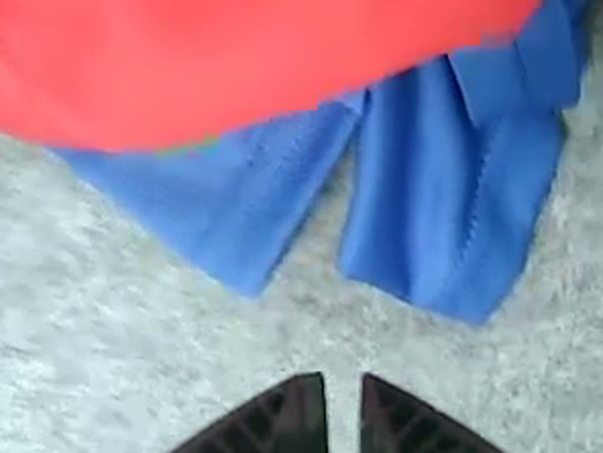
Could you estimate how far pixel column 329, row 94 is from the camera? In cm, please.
That's 17.1 centimetres.
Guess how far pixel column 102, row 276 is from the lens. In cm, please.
About 25.4 centimetres from the camera.
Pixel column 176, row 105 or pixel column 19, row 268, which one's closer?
Pixel column 176, row 105 is closest.
